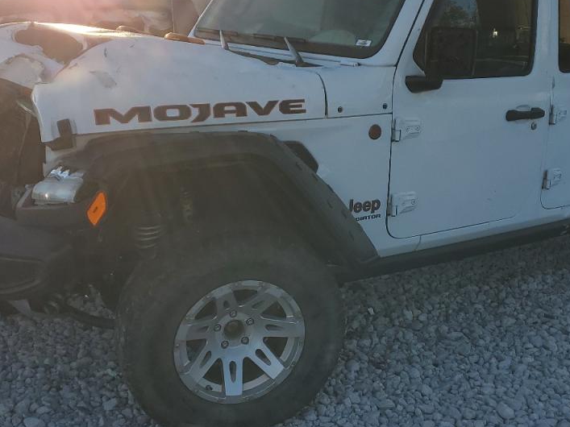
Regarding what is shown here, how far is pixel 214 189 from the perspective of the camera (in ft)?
10.1

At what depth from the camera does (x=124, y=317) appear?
277 cm

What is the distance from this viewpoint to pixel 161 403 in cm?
289

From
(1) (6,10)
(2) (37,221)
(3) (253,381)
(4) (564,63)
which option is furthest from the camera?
(1) (6,10)

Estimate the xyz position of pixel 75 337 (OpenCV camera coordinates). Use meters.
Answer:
(-1.11, 0.66, 3.92)

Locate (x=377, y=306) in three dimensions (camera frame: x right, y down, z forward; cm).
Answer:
(57, 57, 435)

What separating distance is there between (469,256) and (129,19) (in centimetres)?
445

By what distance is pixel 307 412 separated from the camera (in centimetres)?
326

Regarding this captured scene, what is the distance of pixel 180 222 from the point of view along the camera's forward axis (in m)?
3.02

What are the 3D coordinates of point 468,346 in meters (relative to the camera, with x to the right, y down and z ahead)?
(1.01, 0.73, 3.89)

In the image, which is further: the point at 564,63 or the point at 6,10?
the point at 6,10

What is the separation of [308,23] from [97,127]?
1.37 m

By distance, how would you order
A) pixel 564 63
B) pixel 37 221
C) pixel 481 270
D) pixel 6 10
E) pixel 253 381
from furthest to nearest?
1. pixel 6 10
2. pixel 481 270
3. pixel 564 63
4. pixel 253 381
5. pixel 37 221

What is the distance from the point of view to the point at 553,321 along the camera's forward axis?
418 centimetres

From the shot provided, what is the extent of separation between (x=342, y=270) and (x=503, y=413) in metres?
0.99

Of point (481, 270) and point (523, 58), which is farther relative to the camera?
point (481, 270)

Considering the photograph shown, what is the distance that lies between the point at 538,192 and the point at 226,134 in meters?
1.91

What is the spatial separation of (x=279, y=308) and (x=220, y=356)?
0.32m

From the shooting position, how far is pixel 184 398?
292 cm

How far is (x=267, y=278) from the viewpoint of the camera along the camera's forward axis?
2.90 meters

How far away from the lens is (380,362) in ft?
12.2

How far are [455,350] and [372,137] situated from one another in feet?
4.59

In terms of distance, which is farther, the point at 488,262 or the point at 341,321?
the point at 488,262
